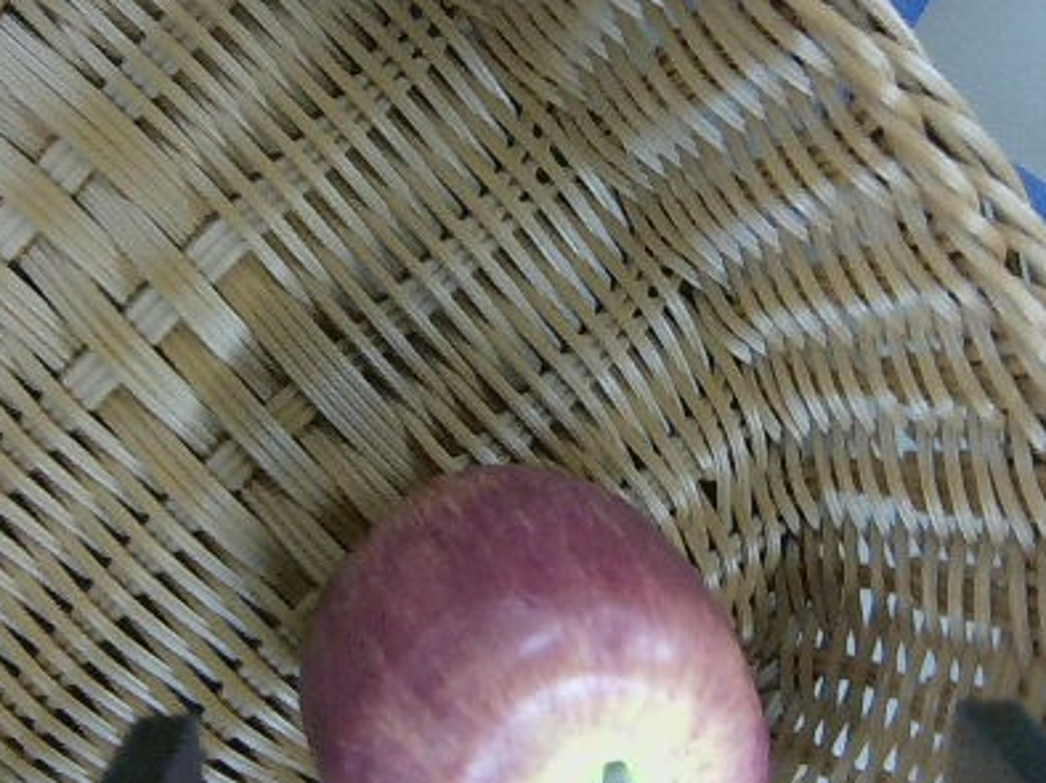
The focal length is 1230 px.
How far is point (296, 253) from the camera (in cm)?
23.7
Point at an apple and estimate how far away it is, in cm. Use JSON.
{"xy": [534, 723], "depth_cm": 18.8}
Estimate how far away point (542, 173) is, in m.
0.246
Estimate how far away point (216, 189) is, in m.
0.233
